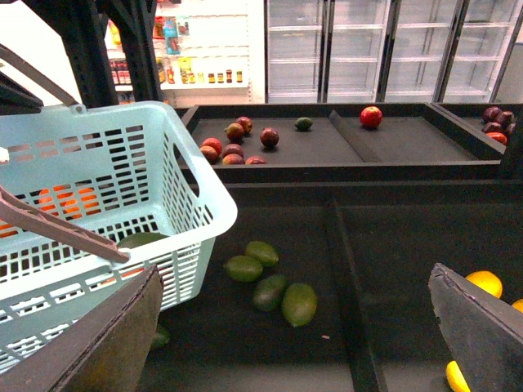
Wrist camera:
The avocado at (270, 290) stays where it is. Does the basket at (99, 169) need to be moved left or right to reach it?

right

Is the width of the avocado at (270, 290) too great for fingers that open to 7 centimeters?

nope

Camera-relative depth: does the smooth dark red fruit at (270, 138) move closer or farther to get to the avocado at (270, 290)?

closer

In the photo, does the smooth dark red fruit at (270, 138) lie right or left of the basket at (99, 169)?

right

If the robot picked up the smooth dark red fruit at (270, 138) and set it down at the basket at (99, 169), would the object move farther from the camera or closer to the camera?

closer

